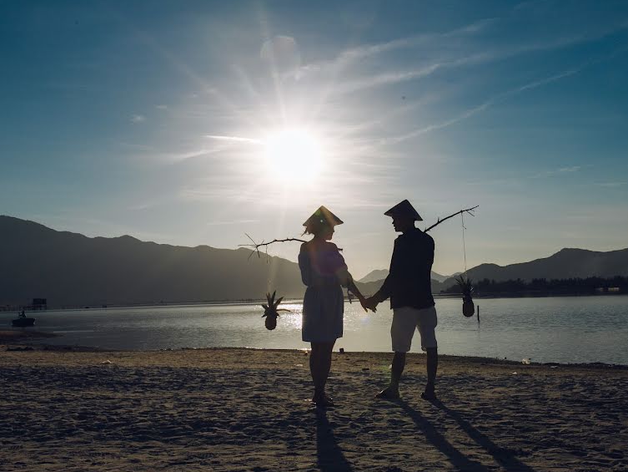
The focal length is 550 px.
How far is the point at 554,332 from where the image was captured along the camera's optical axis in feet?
144

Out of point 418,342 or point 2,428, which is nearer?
point 2,428

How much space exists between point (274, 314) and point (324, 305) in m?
3.60

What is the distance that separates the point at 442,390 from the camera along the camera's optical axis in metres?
9.13

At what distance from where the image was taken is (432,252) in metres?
8.07

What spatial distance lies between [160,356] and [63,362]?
17.6 ft

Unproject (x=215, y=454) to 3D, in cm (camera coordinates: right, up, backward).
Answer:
(-95, -212, -538)

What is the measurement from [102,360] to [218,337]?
95.9ft

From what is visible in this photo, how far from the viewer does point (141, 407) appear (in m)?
7.96

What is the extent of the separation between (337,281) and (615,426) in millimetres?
3819

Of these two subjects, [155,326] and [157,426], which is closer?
[157,426]

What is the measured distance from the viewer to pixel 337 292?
306 inches

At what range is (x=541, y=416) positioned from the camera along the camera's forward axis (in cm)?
669

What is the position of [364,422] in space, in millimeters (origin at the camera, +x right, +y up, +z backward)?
(610, -2259, -6635)

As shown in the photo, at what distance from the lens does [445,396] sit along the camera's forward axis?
8.48 metres

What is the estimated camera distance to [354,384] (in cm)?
987

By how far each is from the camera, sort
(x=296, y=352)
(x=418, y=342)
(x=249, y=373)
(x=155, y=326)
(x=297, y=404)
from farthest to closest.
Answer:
(x=155, y=326), (x=418, y=342), (x=296, y=352), (x=249, y=373), (x=297, y=404)

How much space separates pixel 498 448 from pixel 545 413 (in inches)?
74.8

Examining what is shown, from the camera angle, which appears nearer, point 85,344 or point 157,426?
point 157,426

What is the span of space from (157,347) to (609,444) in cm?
3556

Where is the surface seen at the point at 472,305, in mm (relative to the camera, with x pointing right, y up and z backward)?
(3117, -1365, -10652)

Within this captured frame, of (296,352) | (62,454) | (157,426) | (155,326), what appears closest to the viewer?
(62,454)

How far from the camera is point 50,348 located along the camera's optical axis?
97.0ft
